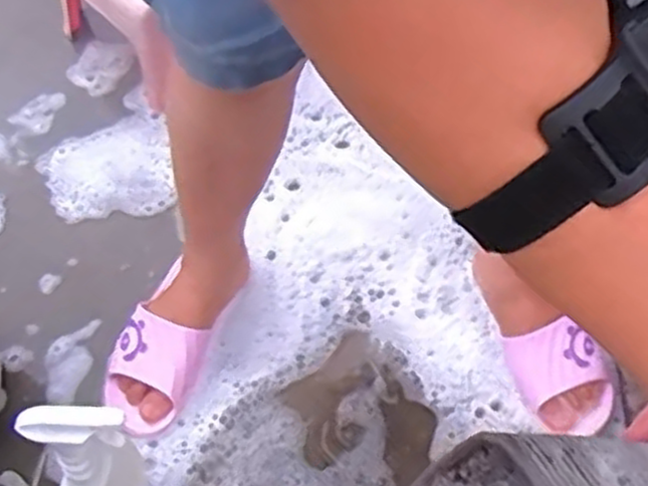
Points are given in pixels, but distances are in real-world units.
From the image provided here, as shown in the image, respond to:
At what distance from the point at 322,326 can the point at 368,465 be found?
0.551 ft

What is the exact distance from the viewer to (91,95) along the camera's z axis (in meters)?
1.099

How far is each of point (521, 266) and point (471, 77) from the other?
0.227 ft

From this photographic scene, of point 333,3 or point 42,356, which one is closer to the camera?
point 333,3

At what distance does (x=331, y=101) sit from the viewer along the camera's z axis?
1096 mm

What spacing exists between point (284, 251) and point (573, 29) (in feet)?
2.469

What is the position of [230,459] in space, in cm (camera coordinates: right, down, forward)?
(-9.8, 22.8, 82.9)

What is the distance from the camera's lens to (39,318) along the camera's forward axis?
2.978 feet

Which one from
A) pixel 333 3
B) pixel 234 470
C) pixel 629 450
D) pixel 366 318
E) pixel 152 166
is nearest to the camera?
pixel 333 3

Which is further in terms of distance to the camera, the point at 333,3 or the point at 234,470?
the point at 234,470

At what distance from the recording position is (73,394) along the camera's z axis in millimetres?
856

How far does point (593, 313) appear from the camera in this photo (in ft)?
0.822

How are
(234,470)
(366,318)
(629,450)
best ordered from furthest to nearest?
1. (366,318)
2. (234,470)
3. (629,450)

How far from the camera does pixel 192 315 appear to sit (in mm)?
851

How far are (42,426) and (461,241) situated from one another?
545 mm

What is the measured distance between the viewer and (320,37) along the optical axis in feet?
0.723

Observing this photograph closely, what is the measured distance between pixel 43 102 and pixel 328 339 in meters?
0.525

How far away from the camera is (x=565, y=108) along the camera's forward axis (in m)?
0.223

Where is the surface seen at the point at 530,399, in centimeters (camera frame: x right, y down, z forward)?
(22.1, 16.7, 84.5)

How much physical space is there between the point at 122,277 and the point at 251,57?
0.477 meters

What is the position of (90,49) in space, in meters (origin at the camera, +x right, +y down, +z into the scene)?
(-0.334, -0.276, 1.145)

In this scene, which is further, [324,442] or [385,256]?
[385,256]

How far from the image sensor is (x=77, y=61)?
1.134 metres
